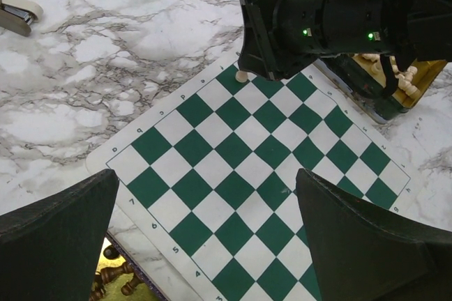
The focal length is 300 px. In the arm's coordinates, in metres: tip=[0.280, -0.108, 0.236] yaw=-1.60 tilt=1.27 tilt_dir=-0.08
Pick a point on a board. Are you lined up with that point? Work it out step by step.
Board: pixel (206, 158)
Spot straight below the gripper: (179, 226)
Gap right in the image ≈ 0.030 m
Gap up in the image ≈ 0.083 m
Image right, in the arm's axes = (cos(yaw), sin(yaw)) = (cos(-1.60), sin(-1.60)) = (-0.029, -1.000)
Image up, in the arm's axes = (-sin(yaw), cos(yaw)) = (1.000, -0.029)
Move = gap right × image right + gap up × image up = 0.030 × (-0.029, -1.000) + 0.083 × (1.000, -0.029) = (0.082, -0.032) m
New position = tip + move = (0.280, -0.108) + (0.082, -0.032) = (0.362, -0.140) m
Distance to move = √(0.082² + (-0.032)²) = 0.088 m
Lined up (within 0.02 m)? 0.088 ≥ 0.02, so no
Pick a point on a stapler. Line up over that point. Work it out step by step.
Stapler: pixel (11, 12)
Spot straight below the gripper: (179, 226)
Gap right in the image ≈ -0.225 m
Gap up in the image ≈ 0.254 m
Image right, in the arm's axes = (cos(yaw), sin(yaw)) = (cos(-1.60), sin(-1.60)) = (-0.029, -1.000)
Image up, in the arm's axes = (-sin(yaw), cos(yaw)) = (1.000, -0.029)
Move = gap right × image right + gap up × image up = -0.225 × (-0.029, -1.000) + 0.254 × (1.000, -0.029) = (0.261, 0.218) m
New position = tip + move = (0.280, -0.108) + (0.261, 0.218) = (0.541, 0.110) m
Distance to move = √(0.261² + 0.218²) = 0.340 m
Already lined up (within 0.02 m)? 0.340 ≥ 0.02, so no
